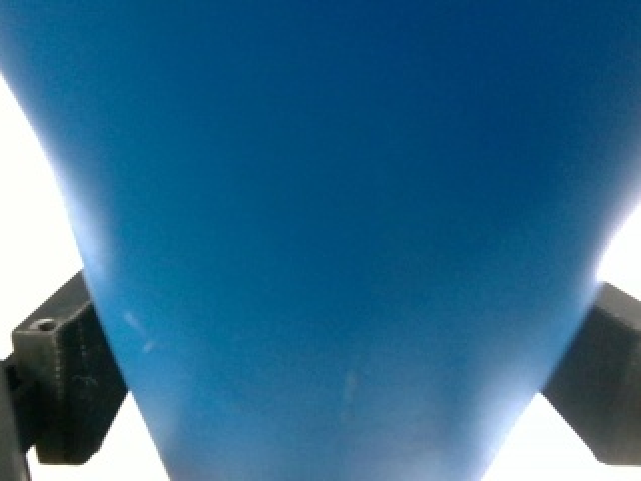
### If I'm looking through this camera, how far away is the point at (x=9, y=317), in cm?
16.9cm.

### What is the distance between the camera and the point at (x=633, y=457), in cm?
7.4cm.

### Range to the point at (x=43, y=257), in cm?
19.3cm.

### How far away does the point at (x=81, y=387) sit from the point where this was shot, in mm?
67mm.

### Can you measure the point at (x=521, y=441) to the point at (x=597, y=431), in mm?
83mm.

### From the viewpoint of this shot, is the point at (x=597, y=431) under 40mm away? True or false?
False.

